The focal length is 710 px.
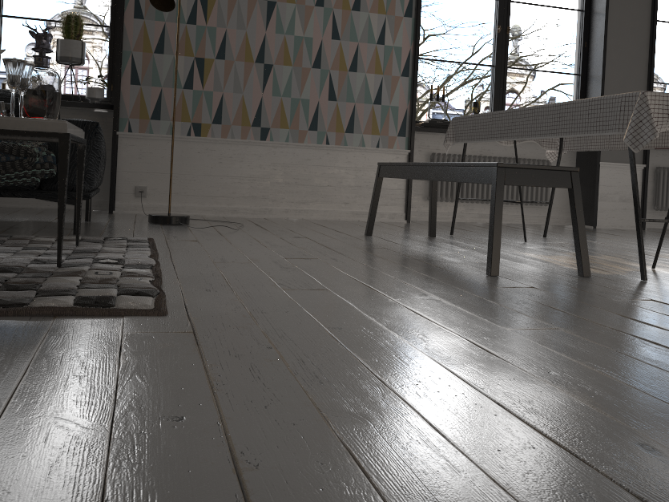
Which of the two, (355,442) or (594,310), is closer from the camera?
(355,442)

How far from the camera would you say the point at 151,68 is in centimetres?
518

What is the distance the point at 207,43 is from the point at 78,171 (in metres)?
2.56

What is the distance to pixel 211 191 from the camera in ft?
17.7

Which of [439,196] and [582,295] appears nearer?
[582,295]

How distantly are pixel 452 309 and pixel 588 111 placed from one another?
63.2 inches

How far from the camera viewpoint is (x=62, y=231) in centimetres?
238

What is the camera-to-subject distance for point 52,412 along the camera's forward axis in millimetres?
1105

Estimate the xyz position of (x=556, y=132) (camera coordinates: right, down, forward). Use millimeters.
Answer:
(1099, -583, 3446)

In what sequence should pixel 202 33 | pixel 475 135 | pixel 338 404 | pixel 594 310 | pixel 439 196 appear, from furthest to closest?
pixel 439 196
pixel 202 33
pixel 475 135
pixel 594 310
pixel 338 404

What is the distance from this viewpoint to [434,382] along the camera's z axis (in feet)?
4.45

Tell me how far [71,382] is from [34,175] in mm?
2486

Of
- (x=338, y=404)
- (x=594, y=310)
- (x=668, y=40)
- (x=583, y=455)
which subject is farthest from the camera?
(x=668, y=40)

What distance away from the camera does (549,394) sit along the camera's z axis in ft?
4.28

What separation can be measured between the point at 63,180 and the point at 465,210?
4444mm

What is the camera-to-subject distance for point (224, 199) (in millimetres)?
5433

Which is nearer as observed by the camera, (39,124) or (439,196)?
(39,124)

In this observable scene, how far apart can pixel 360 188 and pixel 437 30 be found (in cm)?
3474

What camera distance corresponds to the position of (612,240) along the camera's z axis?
496 cm

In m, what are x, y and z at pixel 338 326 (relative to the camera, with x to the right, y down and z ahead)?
(0.01, 0.19, 1.79)

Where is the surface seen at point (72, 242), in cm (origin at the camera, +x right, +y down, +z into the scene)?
(-114, -4, 314)

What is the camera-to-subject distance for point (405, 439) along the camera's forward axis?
106cm

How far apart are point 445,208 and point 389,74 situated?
1312mm
